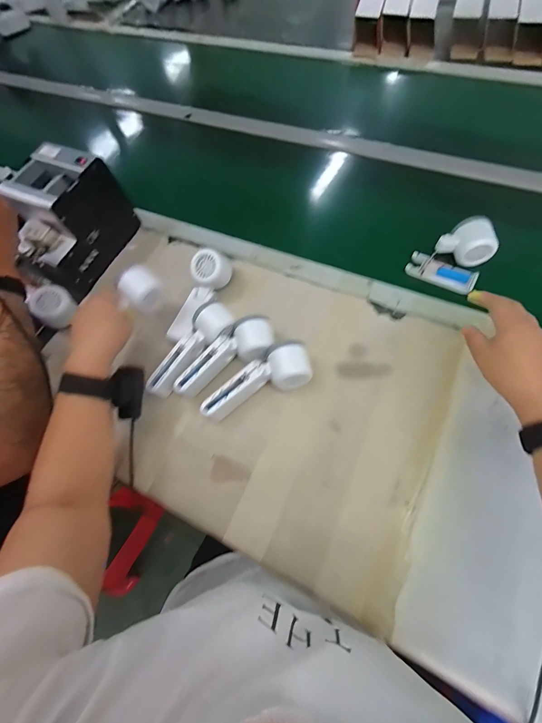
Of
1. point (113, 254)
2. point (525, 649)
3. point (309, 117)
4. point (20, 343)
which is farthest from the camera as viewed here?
point (309, 117)

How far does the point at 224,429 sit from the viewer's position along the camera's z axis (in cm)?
45.1

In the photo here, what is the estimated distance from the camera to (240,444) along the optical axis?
44.2 cm

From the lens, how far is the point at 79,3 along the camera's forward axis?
1021 millimetres

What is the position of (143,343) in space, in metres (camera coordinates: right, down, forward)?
(-0.214, -0.031, 0.532)

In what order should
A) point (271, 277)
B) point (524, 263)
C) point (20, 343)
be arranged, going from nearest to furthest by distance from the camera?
point (20, 343) → point (271, 277) → point (524, 263)

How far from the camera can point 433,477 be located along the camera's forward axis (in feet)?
1.305

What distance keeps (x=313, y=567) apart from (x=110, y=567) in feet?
2.438

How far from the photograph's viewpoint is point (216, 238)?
1.988 ft

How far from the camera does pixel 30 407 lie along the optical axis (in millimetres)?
383

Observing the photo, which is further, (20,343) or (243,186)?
(243,186)

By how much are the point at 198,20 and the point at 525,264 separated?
3.977ft

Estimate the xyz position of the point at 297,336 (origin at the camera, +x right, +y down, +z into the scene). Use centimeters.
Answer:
(4.1, -3.9, 49.7)

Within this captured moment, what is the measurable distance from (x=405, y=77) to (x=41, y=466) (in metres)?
1.164

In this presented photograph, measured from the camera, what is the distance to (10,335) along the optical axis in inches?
15.46

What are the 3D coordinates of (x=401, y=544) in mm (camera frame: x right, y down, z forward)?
(153, 215, 373)

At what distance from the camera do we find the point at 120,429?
41.8 cm

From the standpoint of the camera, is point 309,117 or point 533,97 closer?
point 533,97

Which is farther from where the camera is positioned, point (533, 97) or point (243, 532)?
point (533, 97)

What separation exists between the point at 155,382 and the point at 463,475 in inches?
16.66

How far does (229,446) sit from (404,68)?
1011 mm

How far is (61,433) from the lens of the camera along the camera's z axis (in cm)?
35.4

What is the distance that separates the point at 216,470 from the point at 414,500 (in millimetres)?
256
